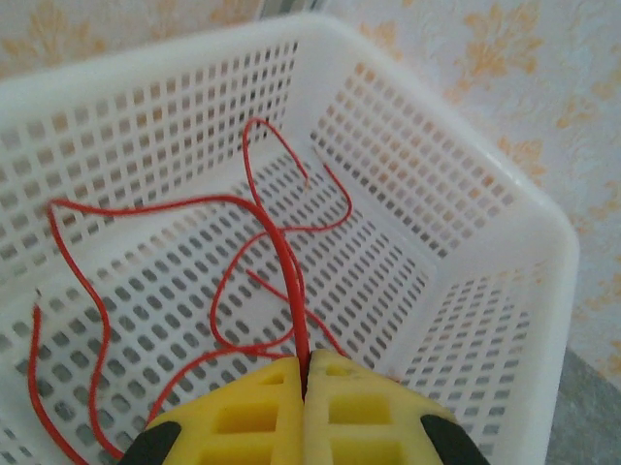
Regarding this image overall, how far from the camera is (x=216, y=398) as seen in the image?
0.070 m

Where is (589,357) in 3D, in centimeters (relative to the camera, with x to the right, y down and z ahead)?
(27.3, 12.0, 36.4)

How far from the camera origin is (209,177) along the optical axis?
0.941 feet

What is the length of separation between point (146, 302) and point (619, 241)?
349 mm

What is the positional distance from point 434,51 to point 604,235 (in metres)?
0.197

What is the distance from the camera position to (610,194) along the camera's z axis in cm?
28.0

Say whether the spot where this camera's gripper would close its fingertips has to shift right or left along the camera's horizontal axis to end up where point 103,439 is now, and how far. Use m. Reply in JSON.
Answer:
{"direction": "left", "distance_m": 0.099}

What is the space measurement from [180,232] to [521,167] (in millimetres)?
266

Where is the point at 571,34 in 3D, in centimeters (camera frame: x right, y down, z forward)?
(17.0, -12.7, 24.1)

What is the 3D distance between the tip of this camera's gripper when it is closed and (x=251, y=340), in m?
0.154

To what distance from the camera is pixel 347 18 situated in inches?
12.01

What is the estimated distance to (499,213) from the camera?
0.299 meters

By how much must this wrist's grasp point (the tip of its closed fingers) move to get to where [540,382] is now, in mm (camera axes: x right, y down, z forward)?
(112, 37, 88)

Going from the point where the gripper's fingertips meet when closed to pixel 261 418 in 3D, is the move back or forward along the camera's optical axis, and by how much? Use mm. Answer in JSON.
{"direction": "back", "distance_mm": 22}

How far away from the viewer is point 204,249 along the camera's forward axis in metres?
0.260

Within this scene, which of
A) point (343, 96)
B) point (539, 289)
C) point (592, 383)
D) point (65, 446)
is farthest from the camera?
point (592, 383)

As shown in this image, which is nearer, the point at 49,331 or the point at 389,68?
the point at 49,331

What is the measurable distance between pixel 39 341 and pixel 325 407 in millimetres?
193

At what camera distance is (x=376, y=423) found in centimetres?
7.2

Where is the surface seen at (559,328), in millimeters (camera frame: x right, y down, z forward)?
(140, 53, 208)

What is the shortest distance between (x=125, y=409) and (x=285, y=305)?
0.112 m

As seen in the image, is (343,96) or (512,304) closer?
(512,304)

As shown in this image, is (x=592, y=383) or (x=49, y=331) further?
(x=592, y=383)

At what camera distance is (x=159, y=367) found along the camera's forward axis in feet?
0.692

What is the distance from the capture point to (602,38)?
23.5 centimetres

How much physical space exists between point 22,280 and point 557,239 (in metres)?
0.335

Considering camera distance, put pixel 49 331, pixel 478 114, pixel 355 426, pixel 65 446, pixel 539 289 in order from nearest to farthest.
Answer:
pixel 355 426, pixel 65 446, pixel 49 331, pixel 539 289, pixel 478 114
